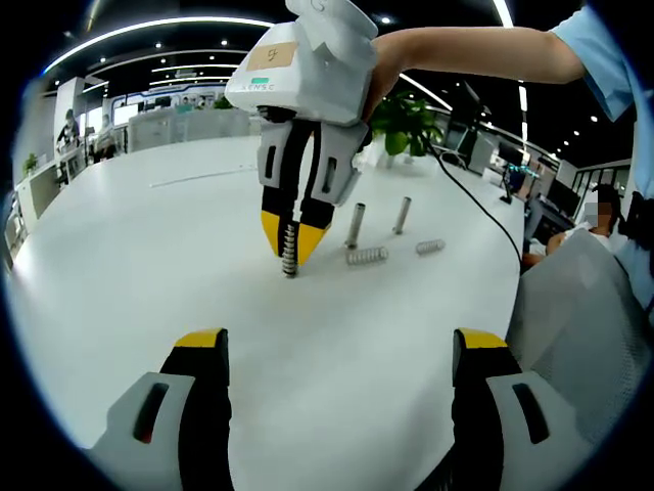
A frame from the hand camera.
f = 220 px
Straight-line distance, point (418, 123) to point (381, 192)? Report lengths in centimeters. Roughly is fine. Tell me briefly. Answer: roughly 34 cm
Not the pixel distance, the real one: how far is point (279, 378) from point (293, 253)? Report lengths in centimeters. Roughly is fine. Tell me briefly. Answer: About 11 cm, straight-line.
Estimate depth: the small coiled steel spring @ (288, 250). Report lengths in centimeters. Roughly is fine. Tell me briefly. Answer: That's 19 cm.
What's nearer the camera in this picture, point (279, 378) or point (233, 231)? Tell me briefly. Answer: Point (279, 378), it seems.
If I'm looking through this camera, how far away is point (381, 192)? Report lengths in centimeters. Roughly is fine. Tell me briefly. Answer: Around 48 cm.
